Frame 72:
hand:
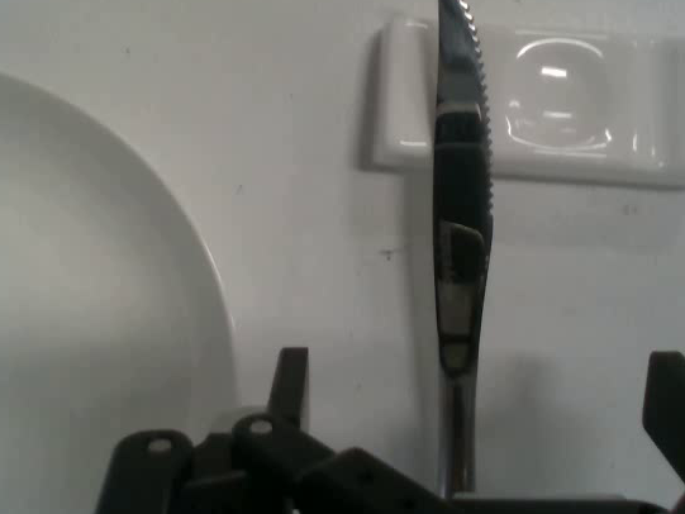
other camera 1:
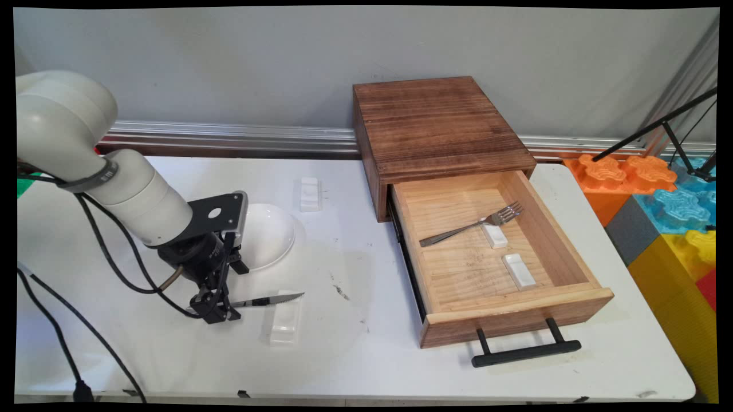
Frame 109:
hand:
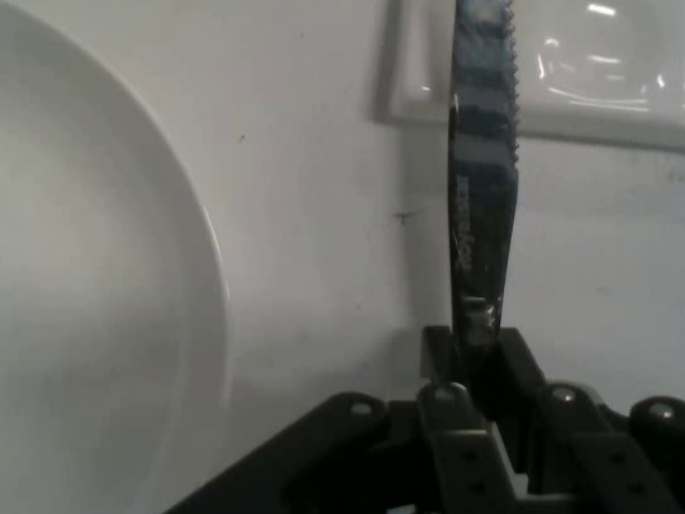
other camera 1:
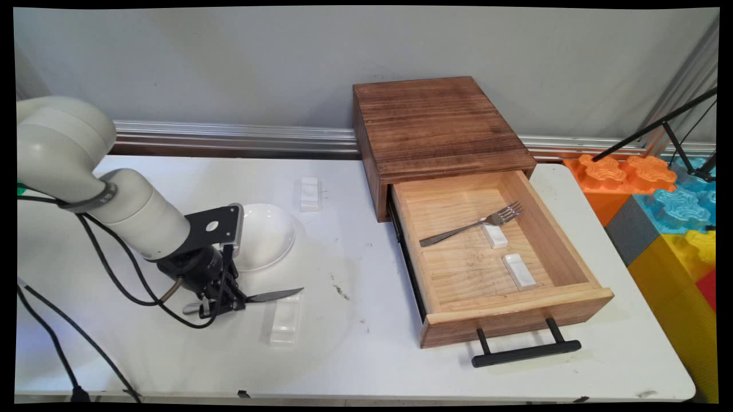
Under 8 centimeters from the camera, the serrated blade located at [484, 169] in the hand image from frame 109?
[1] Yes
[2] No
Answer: [2]
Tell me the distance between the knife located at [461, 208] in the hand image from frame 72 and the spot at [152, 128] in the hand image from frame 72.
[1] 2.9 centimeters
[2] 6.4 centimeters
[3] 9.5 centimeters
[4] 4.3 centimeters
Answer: [3]
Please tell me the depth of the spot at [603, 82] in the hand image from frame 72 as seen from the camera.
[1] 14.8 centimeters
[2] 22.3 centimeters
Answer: [2]
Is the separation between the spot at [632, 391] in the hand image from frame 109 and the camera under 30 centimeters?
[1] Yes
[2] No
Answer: [1]
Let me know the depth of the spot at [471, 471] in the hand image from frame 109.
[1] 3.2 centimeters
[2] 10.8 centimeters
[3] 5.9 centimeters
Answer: [2]
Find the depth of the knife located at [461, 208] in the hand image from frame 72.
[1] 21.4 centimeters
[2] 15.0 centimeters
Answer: [1]
